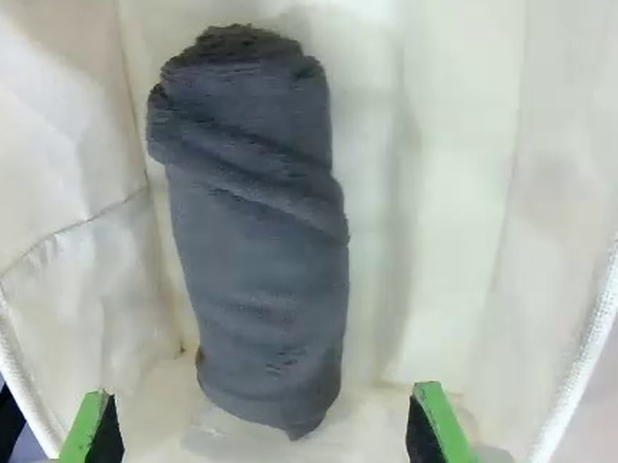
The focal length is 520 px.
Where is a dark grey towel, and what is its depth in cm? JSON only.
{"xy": [239, 104], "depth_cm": 18.3}
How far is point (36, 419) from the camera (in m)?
0.233
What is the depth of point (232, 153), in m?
0.189
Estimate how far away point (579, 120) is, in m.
0.132
